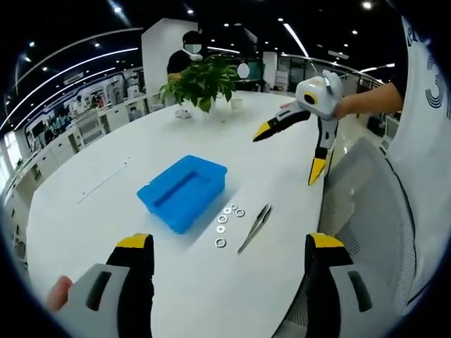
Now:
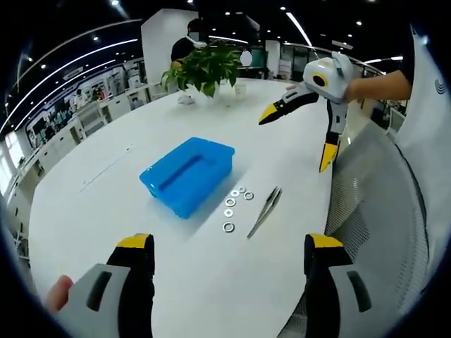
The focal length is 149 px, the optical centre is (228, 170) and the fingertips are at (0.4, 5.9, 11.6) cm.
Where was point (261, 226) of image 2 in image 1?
[252, 242]
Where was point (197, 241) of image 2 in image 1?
[192, 255]
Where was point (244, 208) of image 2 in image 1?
[236, 225]
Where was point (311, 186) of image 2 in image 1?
[302, 200]
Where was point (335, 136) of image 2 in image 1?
[323, 151]
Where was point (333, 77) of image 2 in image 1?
[323, 95]
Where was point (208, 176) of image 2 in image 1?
[202, 193]
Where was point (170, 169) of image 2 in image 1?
[166, 186]
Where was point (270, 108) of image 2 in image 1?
[264, 125]
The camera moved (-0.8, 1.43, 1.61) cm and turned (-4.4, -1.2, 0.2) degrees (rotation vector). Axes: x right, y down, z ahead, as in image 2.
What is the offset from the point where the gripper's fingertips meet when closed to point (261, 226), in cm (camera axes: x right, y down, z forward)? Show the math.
In image 1: (252, 242)
Lens distortion: small
Corrected for the turn = (252, 242) rotated by (4.4, 1.2, -0.2) degrees = (255, 229)
Parallax in x = 255 - 261 = -6 px, too small to triangulate
Depth ~ 22.7 cm
Right of the camera ~ 5.5 cm
Down from the camera ~ 9.3 cm
From the fingertips = (right, down, depth) - fingertips = (5.5, 9.3, 22.7) - (0.4, 5.9, 11.6) = (5.1, 3.4, 11.1) cm
Is that point where the fingertips would close? no
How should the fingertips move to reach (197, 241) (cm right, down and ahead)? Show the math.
In image 1: (192, 255)
Lens distortion: too large to triangulate
Depth ~ 21.1 cm
Right of the camera ~ -4.8 cm
Down from the camera ~ 11.3 cm
From the fingertips = (right, down, depth) - fingertips = (-4.8, 11.3, 21.1) - (0.4, 5.9, 11.6) = (-5.2, 5.4, 9.5) cm
Is that point where the fingertips would close? no
